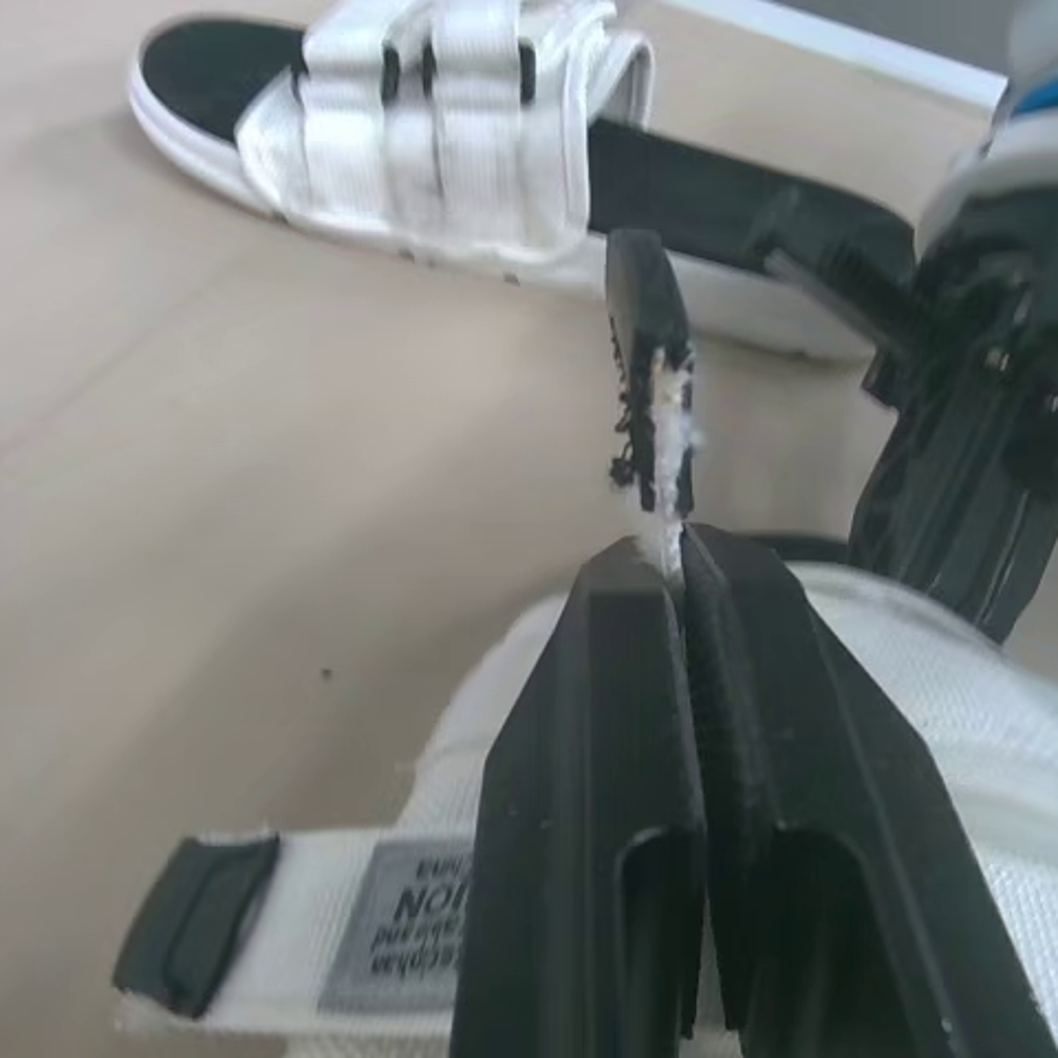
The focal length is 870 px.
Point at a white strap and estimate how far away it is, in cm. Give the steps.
Location: (466, 170)
Opposite edges: (239, 134), (585, 134)
Size in the image = 585 - 239 = 346 px
True size ≈ 9.4 cm
Depth = focal length * true size / size in the image = 870 * 9.4 / 346 = 23.6 cm
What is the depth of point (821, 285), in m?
0.17
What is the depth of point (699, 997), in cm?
6.3
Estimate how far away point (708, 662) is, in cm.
7.0
